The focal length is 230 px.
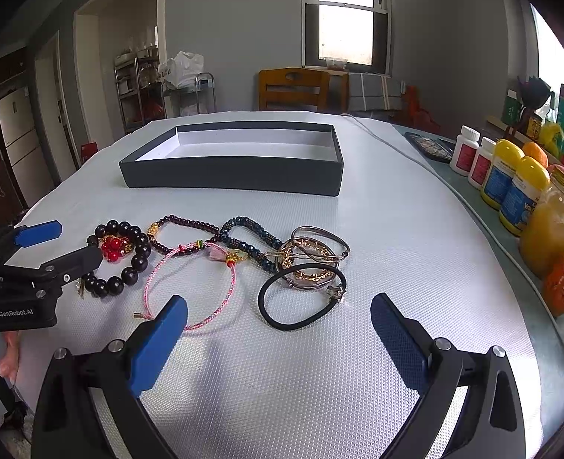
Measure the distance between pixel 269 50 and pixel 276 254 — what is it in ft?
4.52

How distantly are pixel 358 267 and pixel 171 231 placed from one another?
0.17 metres

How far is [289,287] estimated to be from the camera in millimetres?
156

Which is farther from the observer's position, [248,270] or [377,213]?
[377,213]

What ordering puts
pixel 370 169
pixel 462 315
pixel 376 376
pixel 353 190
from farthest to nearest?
pixel 370 169 → pixel 353 190 → pixel 462 315 → pixel 376 376

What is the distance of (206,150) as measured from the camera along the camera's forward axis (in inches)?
14.19

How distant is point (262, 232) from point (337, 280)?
0.244 feet

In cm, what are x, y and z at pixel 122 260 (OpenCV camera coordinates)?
(-14.5, 2.7, 17.1)

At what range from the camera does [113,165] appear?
363 mm

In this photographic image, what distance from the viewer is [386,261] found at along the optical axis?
0.17 meters

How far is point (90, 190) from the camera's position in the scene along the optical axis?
0.29 meters

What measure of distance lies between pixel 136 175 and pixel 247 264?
21.8 centimetres

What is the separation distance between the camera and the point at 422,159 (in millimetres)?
362

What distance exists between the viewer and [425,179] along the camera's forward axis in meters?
0.30

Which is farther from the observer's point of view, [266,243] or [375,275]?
[266,243]

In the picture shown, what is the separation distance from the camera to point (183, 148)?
0.38m

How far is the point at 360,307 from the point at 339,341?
0.03 meters

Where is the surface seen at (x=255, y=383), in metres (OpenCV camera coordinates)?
(-0.014, 0.084, 0.104)

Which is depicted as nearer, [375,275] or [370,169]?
[375,275]

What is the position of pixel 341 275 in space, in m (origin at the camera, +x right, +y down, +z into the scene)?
(0.042, 0.032, 0.155)

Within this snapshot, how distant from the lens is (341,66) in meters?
1.04

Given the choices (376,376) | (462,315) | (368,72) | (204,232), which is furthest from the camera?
(368,72)

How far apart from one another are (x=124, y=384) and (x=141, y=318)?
0.333ft
